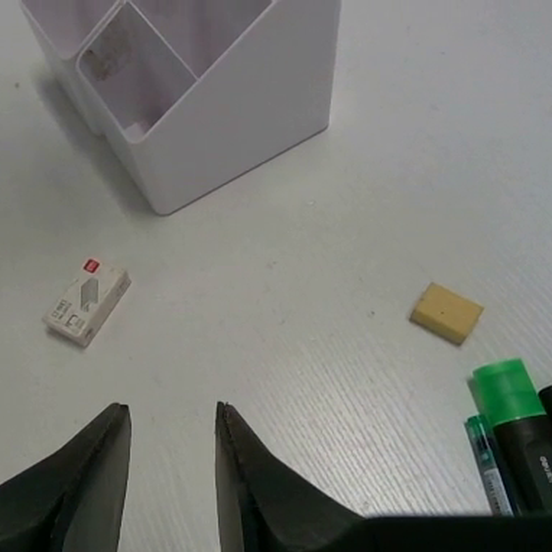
Is the small white box at (88, 301) still farther away than 7 cm along the line the tool tip is pointing? Answer: Yes
If we only count the gripper's forward direction, how far is the beige eraser at (448, 311) from the fingertips, in centimetres? No need to be exact. Number only. Answer: 14
How far should you strafe to line up with the green highlighter at (520, 419), in centimetres? No need to be exact. Number only. Positive means right. Answer: 17
Quick one: is the container at (231, 124) leftward of the tool tip? Answer: No
how far do the fingers have to go forward to get to the container at (231, 124)
(Unit: centimetres) No need to be exact. Number only. Answer: 25
